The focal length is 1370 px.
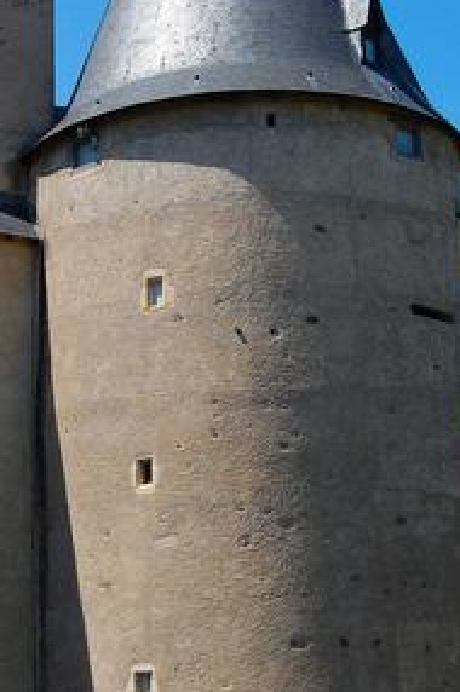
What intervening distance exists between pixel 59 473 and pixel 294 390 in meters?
3.84

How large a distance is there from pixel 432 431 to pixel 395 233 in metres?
2.93

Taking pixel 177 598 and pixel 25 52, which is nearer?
pixel 177 598

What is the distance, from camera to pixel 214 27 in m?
20.3

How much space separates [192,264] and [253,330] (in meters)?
1.31

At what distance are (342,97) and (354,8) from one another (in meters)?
1.94

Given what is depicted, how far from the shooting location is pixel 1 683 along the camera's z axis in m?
19.6

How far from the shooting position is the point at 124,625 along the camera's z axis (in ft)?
61.5

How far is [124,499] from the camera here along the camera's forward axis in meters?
19.1

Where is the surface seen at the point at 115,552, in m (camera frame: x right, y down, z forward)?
(-1.60, 2.87, 19.08)

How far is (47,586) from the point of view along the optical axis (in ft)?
65.5

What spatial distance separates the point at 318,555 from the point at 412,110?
688 centimetres

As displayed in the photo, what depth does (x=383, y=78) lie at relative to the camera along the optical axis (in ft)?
68.3

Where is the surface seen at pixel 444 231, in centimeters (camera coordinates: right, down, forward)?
(325, -175, 2103)

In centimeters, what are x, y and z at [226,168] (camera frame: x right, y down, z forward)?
(-5, -253, 1949)

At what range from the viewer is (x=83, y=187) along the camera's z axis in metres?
20.7

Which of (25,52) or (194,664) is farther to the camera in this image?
(25,52)

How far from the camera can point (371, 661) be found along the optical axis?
1832cm

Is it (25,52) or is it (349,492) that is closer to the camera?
(349,492)

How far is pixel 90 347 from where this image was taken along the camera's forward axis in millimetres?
20004

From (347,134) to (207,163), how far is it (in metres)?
2.12
